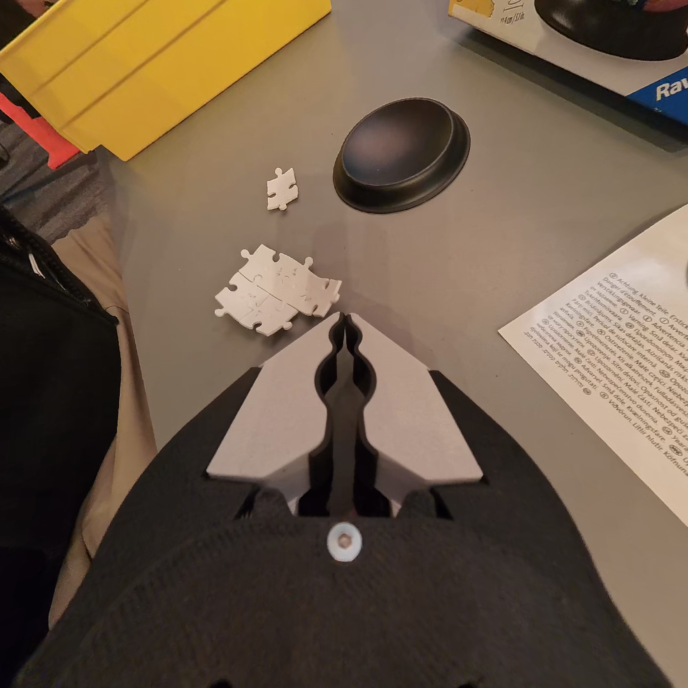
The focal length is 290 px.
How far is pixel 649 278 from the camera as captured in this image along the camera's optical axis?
126 millimetres

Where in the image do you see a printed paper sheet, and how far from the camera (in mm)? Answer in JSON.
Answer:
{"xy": [614, 346], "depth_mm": 124}

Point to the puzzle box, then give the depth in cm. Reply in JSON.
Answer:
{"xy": [595, 56], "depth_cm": 14.6}

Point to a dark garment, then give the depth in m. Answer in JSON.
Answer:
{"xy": [44, 372], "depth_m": 0.192}

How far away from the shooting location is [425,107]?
0.612 feet

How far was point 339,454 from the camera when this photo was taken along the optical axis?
5.77 inches

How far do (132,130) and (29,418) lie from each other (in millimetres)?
295

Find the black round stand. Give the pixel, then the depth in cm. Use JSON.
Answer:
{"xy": [402, 156], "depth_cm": 18.1}

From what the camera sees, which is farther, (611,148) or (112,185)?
(112,185)

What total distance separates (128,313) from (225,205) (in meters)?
0.127

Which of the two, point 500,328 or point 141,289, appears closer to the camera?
point 500,328

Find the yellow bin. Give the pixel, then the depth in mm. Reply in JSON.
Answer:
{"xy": [156, 63], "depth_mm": 266}

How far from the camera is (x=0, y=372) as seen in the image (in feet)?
0.562

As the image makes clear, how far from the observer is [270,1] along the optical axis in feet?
0.847

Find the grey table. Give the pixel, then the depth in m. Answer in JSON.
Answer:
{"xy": [428, 283], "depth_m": 0.162}

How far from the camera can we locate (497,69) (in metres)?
0.193

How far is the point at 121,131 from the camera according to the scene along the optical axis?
0.296 m

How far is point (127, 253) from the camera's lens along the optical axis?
0.867 ft

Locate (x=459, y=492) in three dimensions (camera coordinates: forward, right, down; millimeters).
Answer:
(62, 25, 32)

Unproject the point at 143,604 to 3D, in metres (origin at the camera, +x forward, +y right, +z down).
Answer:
(0.043, -0.029, 0.038)

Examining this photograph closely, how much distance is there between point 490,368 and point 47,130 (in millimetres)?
3318

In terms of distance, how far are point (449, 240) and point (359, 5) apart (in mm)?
281

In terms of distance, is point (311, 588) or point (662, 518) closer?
point (311, 588)
